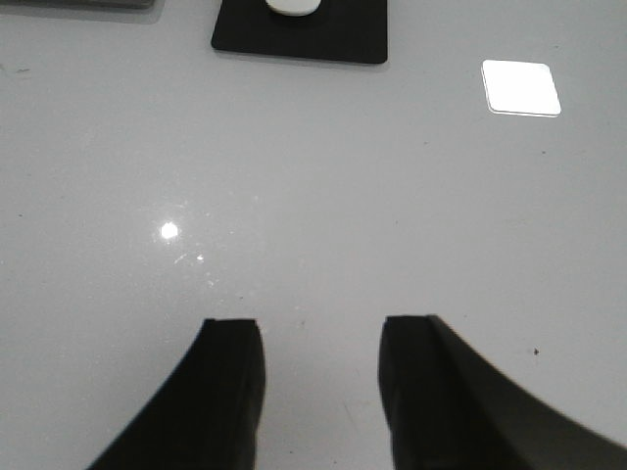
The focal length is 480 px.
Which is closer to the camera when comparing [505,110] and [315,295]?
[315,295]

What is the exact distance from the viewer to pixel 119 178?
1.208 feet

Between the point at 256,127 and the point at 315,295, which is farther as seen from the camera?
the point at 256,127

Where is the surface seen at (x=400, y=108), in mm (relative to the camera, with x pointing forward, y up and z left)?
(423, 101, -79)

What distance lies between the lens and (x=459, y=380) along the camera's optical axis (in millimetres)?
86

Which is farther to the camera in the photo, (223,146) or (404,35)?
(404,35)

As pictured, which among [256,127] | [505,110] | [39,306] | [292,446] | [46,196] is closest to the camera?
[292,446]

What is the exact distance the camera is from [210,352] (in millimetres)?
97

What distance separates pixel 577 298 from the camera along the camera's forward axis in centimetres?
33.5

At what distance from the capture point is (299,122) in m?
0.41

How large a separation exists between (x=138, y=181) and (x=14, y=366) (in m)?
0.15

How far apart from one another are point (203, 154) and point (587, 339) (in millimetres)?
305

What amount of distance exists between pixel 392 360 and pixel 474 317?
0.810 ft

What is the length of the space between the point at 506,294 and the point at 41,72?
42.0 centimetres

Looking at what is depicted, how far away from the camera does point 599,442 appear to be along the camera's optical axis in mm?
69

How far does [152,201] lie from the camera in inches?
14.13

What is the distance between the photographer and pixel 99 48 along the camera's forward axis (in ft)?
1.46

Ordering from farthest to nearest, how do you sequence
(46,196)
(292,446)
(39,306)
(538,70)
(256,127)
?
(538,70), (256,127), (46,196), (39,306), (292,446)

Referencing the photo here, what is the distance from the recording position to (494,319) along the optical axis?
0.32 metres

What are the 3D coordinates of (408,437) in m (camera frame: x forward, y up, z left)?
(0.082, -0.036, -0.017)

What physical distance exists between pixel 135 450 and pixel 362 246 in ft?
0.93

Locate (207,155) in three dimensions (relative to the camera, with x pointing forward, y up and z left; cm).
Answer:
(38.5, 5.5, 8.2)

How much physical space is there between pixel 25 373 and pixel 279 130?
9.74 inches
